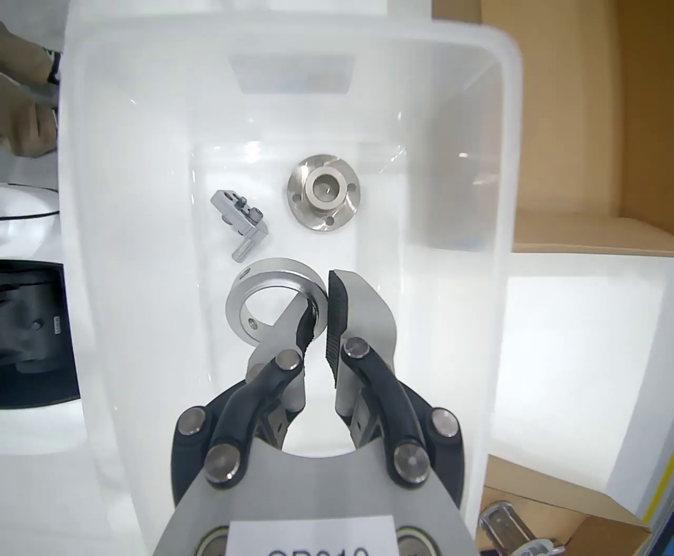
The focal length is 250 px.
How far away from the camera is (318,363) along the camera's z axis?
0.713 ft

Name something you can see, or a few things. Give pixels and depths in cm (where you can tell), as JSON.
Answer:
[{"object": "clear plastic bin", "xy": [95, 210]}, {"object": "small grey bracket", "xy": [239, 218], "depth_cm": 17.8}, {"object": "metal ring", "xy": [253, 305]}, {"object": "flanged metal hub", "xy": [322, 191], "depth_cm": 18.5}]

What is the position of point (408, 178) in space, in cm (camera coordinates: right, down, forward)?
(6.4, -7.6, 20.3)

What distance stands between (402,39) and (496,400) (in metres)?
0.295

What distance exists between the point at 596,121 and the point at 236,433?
357 mm

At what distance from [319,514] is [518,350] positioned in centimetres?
26.1

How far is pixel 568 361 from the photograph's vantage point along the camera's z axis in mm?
239

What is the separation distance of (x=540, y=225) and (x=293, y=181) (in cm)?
18.4

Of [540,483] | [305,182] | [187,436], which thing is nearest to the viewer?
[187,436]

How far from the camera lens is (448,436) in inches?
2.54

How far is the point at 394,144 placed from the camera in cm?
19.8

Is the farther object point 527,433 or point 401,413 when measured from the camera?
point 527,433

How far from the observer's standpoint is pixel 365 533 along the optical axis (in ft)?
0.149

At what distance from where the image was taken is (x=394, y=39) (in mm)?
107

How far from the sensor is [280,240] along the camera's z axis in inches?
7.98

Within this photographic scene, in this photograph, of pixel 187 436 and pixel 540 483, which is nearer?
pixel 187 436

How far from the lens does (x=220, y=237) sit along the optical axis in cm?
19.7

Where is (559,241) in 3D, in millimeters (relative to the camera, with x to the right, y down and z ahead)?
(138, -18, 144)
